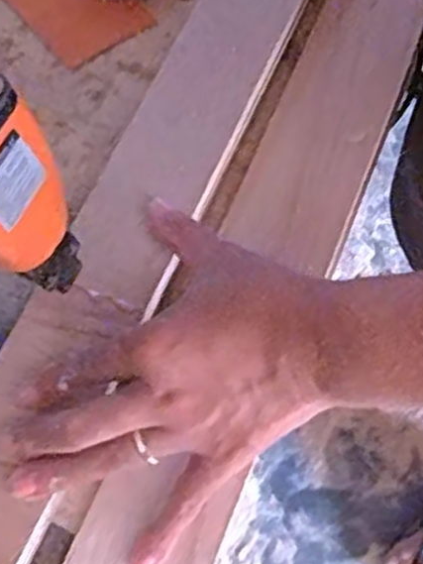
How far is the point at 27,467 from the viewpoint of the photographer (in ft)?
1.32

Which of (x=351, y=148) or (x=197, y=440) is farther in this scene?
(x=351, y=148)

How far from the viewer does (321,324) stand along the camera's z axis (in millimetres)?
358

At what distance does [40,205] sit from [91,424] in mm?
107

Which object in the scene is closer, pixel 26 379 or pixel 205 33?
pixel 26 379

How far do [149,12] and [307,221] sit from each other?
19.9cm

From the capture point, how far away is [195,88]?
48.4 cm

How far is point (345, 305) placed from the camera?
1.167ft

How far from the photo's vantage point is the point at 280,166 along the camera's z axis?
0.48 m

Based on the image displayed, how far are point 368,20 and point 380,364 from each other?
0.927 ft

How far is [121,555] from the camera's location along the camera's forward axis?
410mm

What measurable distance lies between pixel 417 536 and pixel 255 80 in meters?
0.86

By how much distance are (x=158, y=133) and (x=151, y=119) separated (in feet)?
0.04

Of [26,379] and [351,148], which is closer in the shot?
[26,379]

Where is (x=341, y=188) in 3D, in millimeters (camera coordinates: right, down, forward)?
(81, -58, 471)

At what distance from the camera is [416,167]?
656mm

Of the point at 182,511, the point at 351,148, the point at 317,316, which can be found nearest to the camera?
the point at 317,316

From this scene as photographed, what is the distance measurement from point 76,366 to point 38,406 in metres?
0.03

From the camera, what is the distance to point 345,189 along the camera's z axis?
0.47 m

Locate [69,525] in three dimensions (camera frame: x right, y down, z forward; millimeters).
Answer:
(-72, 124, 422)

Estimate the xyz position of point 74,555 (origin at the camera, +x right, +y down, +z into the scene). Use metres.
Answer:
(-0.068, 0.136, 0.414)

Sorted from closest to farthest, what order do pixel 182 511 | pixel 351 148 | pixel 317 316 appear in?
pixel 317 316 → pixel 182 511 → pixel 351 148

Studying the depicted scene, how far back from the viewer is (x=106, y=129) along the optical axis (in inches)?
20.09
